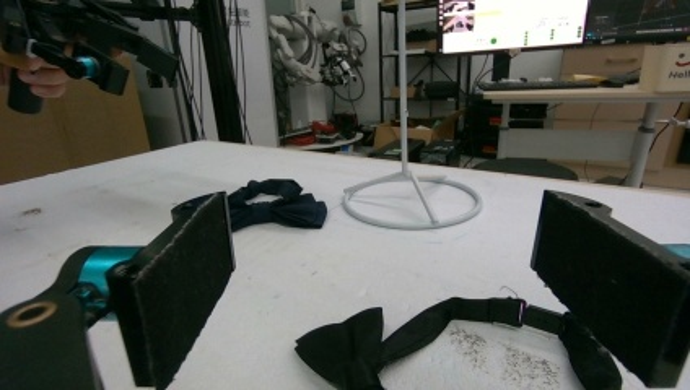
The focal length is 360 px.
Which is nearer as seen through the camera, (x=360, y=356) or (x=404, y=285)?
(x=360, y=356)

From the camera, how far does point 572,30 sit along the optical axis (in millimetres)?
1467

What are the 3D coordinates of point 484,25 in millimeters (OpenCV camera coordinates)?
(617, -751, 1559)

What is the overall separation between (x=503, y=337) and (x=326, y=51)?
326.5cm

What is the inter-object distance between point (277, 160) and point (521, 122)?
2085 millimetres

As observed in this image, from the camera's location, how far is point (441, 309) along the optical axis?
0.187m

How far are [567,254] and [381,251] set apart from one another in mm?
190

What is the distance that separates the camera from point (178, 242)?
7.7 centimetres

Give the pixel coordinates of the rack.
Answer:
(410, 199)

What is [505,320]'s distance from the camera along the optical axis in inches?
7.26

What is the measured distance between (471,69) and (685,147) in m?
1.423

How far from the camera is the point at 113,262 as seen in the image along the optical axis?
72 mm

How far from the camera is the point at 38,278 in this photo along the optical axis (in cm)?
25.7

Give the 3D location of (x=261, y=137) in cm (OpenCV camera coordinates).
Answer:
(-64.1, -43.7, 271.3)

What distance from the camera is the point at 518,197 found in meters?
0.354

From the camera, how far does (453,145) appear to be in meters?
1.871

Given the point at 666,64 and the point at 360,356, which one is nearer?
the point at 360,356

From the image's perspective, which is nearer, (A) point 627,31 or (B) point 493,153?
(A) point 627,31
